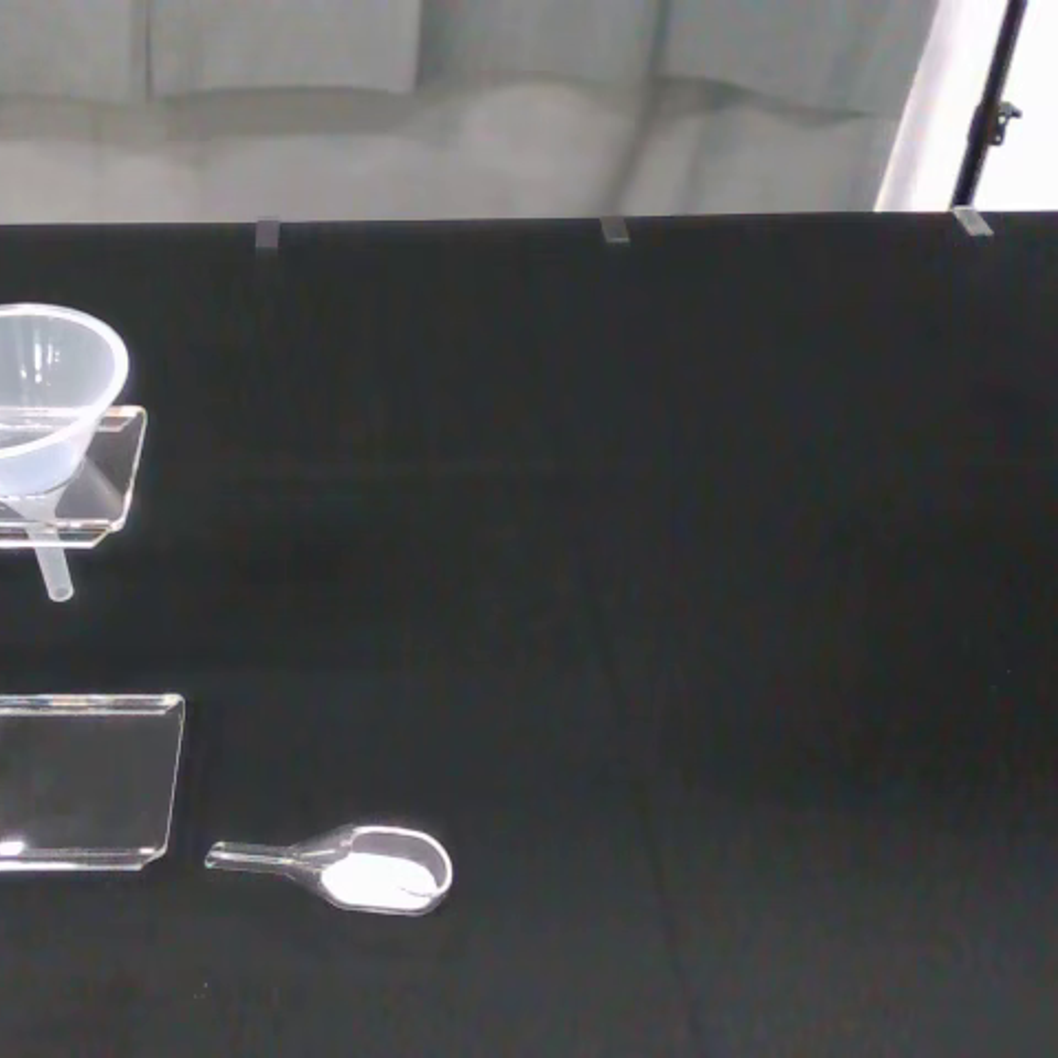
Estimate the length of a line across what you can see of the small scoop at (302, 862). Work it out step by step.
Physical span: about 10.8 cm
Opposite edges: (208, 854), (452, 876)
Span in the image = sqrt((452 - 208)^2 + (876 - 854)^2) = 245 px
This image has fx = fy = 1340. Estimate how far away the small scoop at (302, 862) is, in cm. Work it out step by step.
Distance = focal length * physical span / span in the image = 1340 * 10.8 / 245 = 59.1 cm
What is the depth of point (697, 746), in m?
0.647
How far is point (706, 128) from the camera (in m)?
1.190
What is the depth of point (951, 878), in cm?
59.2
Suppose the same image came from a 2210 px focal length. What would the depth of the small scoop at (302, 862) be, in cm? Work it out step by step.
Distance = focal length * physical span / span in the image = 2210 * 10.8 / 245 = 97.4 cm
